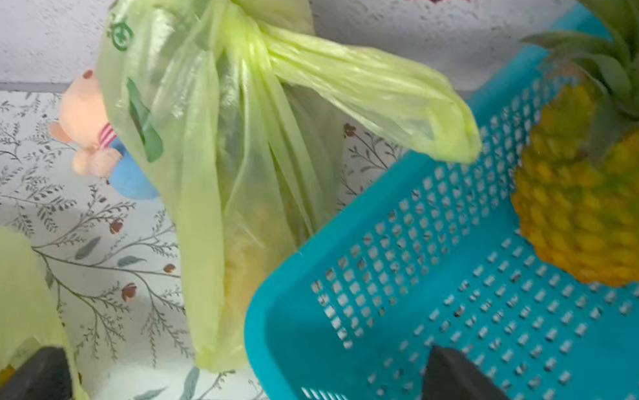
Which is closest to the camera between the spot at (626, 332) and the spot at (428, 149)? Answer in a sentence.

Of the spot at (428, 149) and the spot at (626, 332), the one nearer the lens is the spot at (428, 149).

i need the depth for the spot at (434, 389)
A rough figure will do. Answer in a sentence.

From where the picture was taken, the spot at (434, 389) is about 11 centimetres away.

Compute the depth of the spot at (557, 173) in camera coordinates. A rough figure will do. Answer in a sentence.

The range from the camera to the spot at (557, 173) is 28 centimetres.

